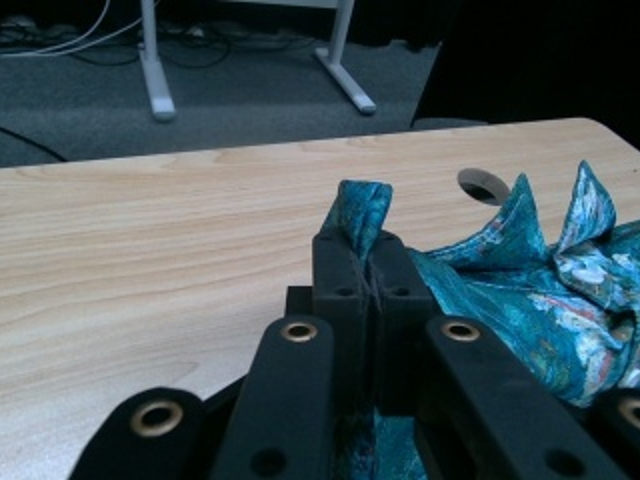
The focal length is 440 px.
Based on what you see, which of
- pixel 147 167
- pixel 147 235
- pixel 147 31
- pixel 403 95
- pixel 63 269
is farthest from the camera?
pixel 403 95

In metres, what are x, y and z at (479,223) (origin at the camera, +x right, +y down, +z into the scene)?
(0.127, -0.014, 0.350)

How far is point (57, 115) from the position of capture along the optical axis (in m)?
1.283

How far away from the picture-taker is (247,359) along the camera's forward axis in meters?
0.231

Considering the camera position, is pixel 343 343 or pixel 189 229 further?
pixel 189 229

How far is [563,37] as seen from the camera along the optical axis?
1.041 meters

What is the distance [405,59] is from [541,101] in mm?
1062

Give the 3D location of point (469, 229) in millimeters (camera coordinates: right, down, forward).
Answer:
(116, -9, 342)

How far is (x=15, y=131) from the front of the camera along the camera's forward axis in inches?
47.11

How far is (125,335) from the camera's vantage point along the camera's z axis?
0.738 feet

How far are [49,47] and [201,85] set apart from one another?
1.802ft

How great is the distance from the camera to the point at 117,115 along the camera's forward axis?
1.342 meters

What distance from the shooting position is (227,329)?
241 millimetres

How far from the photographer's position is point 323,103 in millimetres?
1639

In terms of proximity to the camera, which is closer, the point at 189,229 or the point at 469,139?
the point at 189,229

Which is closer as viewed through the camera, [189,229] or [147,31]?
[189,229]

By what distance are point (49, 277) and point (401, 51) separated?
2.174m

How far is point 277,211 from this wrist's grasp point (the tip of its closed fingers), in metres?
0.203

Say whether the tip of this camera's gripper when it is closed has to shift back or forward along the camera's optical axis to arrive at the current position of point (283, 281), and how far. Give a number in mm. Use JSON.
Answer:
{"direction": "forward", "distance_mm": 156}

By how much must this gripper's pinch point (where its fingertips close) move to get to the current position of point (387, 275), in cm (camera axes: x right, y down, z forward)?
(0.6, -0.1, -2.7)

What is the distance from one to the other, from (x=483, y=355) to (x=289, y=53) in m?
1.978

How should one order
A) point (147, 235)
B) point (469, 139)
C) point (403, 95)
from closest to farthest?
1. point (147, 235)
2. point (469, 139)
3. point (403, 95)

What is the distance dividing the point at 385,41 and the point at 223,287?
2.129m

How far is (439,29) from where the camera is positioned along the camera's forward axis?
6.908ft

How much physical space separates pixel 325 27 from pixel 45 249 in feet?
6.610

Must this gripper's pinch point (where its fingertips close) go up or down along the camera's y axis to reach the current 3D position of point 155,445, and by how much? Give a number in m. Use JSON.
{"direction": "down", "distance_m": 0.018}

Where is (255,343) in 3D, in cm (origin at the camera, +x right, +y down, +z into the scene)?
(-3.6, 5.7, 23.8)
